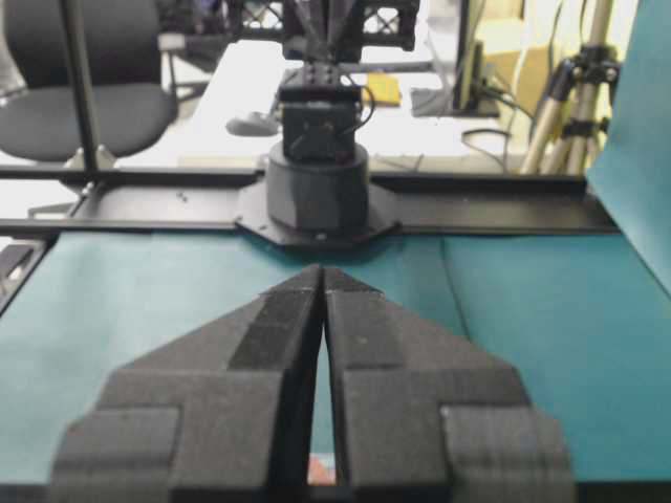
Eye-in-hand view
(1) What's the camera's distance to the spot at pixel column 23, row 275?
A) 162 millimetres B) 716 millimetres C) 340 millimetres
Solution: B
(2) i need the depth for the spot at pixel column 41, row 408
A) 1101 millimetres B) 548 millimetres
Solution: B
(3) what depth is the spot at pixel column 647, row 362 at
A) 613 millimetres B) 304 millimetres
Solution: A
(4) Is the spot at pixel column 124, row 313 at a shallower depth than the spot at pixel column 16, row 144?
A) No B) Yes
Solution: B
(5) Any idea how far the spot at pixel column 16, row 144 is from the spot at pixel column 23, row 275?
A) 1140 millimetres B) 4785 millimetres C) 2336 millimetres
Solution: A
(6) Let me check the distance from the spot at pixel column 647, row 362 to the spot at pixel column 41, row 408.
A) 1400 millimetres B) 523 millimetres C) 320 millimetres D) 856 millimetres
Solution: B
